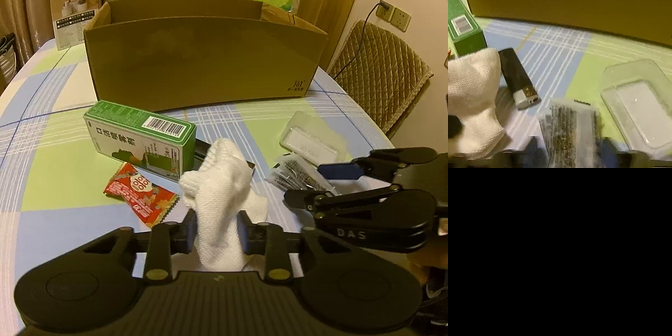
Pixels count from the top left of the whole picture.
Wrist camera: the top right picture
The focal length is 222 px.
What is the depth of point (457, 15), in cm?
20.7
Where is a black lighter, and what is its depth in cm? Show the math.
Location: (519, 76)
Edge pixels: (506, 82), (527, 73)
Apparent size = sqrt((527 - 506)^2 + (82 - 73)^2) = 23 px
Actual size ≈ 2.2 cm
Distance from the camera = focal length * actual size / apparent size = 222 * 2.2 / 23 = 21.2 cm
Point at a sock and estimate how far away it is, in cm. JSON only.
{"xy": [464, 85], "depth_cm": 15.3}
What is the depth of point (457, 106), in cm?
15.6
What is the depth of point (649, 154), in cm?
16.9
